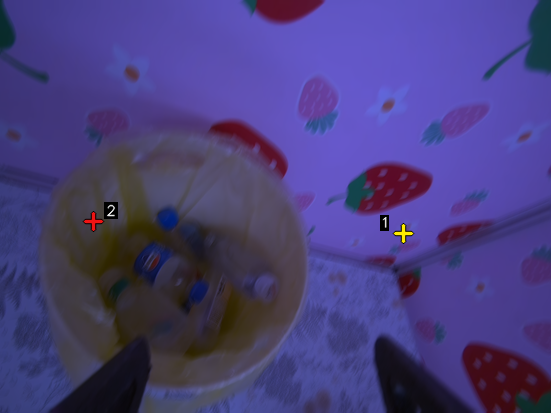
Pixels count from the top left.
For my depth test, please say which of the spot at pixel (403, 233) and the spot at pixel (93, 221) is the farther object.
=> spot at pixel (403, 233)
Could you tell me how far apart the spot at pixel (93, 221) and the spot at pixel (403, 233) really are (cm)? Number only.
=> 76
